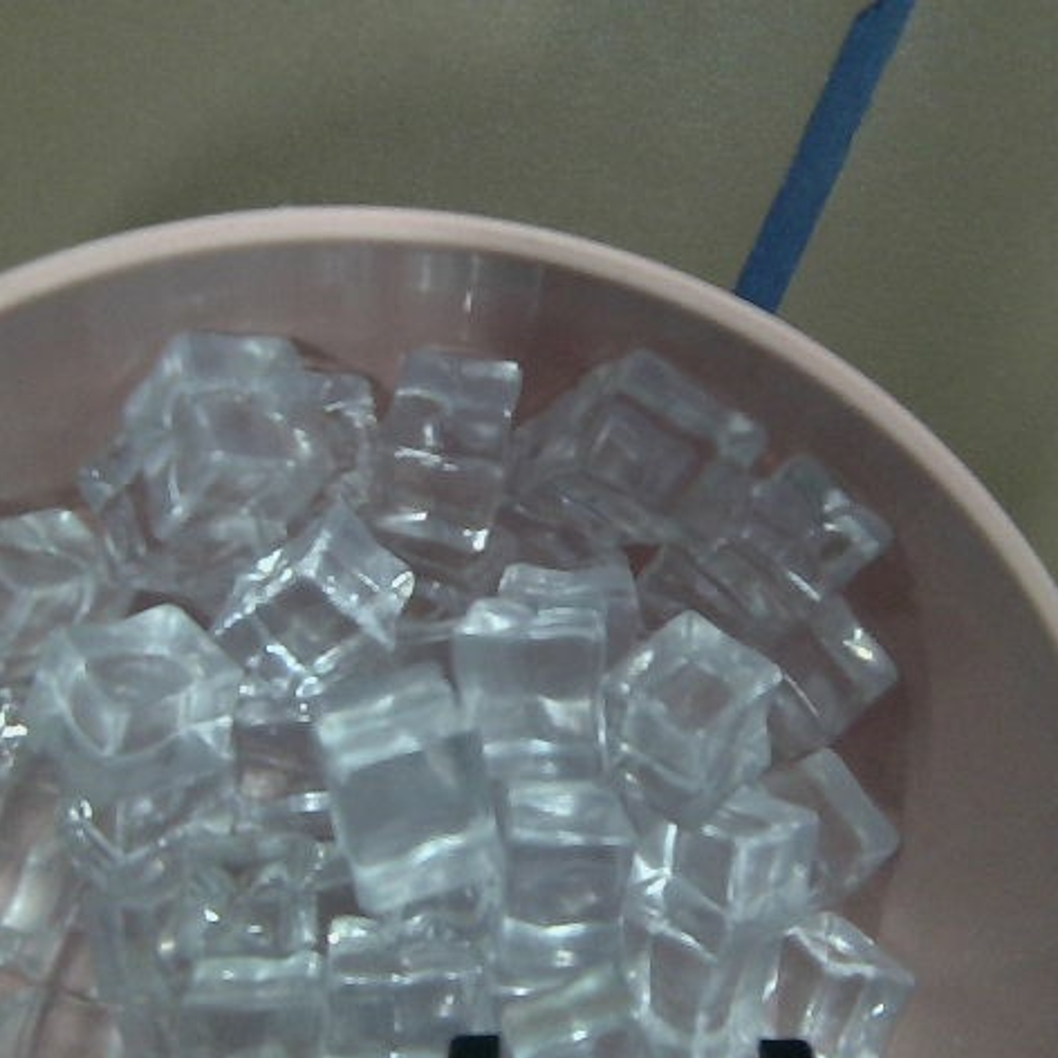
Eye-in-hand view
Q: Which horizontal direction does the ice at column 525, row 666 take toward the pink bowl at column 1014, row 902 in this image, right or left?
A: Right.
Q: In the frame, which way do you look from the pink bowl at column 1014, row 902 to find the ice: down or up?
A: Up.
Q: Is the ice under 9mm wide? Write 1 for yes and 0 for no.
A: 0
